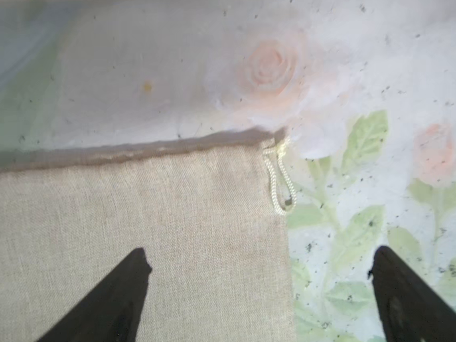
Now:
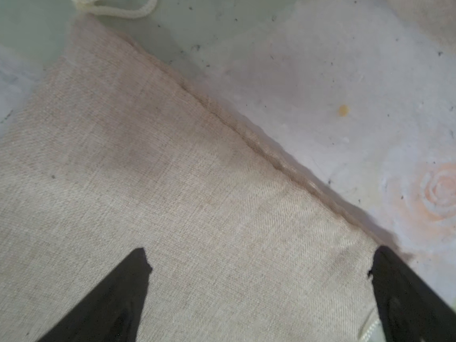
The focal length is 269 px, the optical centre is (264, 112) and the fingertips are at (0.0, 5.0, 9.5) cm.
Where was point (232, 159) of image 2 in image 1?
[89, 182]
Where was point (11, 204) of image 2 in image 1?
out of view
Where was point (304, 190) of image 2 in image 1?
[151, 158]
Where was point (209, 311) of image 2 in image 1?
[166, 277]
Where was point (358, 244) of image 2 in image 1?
[220, 157]
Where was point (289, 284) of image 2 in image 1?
[207, 218]
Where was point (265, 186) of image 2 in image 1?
[124, 178]
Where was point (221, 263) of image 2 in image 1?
[149, 244]
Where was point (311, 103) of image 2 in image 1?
[122, 102]
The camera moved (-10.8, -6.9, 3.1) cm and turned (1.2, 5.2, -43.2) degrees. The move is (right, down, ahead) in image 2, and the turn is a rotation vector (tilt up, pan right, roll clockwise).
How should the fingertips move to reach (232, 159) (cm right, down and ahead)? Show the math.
Same point in image 1: (89, 182)
Lens distortion: small
Corrected for the turn = (89, 182) rotated by (-1.2, -5.2, 43.2) degrees = (51, 34)
Disparity in x = 51 − 232 = -181 px
Pixels from centre = 51 − 264 = -213 px
Depth = (focal length × move right − pixels from centre × move ahead) ÷ disparity = (269 × (-10.8) − (-213) × 3.1) ÷ (-181) = (-2905.2 − (-660.3)) ÷ (-181) = -2244.9 ÷ (-181) = 12.4 cm
Right of the camera ≈ -1.5 cm
Down from the camera ≈ 2.0 cm
From the fingertips = (right, down, depth) − fingertips = (-1.5, 2.0, 12.4) − (0.0, 5.0, 9.5) = (-1.5, -3.0, 2.9) cm
Between the fingers? no
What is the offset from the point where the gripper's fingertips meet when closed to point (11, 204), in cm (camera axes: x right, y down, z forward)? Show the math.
Same point in image 1: out of view, so can't triangulate
Depth by eye ≈ 11.7 cm
Right of the camera ≈ -11.0 cm
Down from the camera ≈ 3.8 cm
From the fingertips = (right, down, depth) − fingertips = (-11.0, 3.8, 11.7) − (0.0, 5.0, 9.5) = (-11.0, -1.2, 2.2) cm
Between the fingers? no
